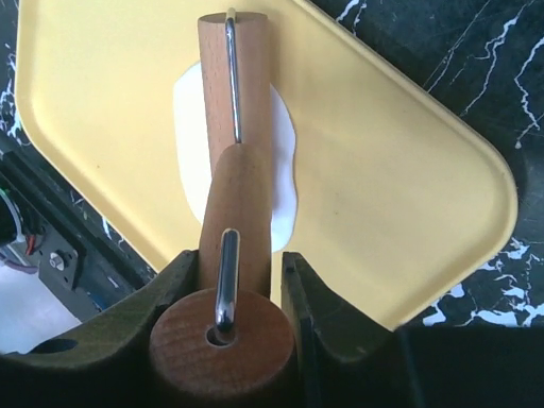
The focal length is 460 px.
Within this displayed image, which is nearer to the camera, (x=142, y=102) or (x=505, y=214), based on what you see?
(x=505, y=214)

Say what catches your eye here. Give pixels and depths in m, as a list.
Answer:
- barrel (234, 74): 0.187 m
- dough (284, 165): 0.241 m

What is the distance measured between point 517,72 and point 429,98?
3.2cm

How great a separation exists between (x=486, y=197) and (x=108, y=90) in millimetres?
235

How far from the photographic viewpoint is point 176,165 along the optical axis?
292 mm

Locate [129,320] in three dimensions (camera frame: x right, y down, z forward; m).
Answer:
(-0.027, 0.022, 0.086)

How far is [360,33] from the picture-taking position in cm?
19.6

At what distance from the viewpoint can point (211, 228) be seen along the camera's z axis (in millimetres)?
138

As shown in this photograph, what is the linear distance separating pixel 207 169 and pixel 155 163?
0.051m

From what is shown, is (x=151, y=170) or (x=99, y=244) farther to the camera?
(x=99, y=244)

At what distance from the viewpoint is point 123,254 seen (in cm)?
38.7

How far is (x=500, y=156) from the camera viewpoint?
18.0 cm

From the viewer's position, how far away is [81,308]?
18.49 inches

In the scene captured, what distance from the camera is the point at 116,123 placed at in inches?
12.24

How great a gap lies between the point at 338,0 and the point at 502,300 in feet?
0.497

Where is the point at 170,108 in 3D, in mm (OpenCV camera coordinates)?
(-61, -57, 274)

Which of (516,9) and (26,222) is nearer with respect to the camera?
(516,9)

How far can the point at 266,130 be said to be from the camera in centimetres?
19.9
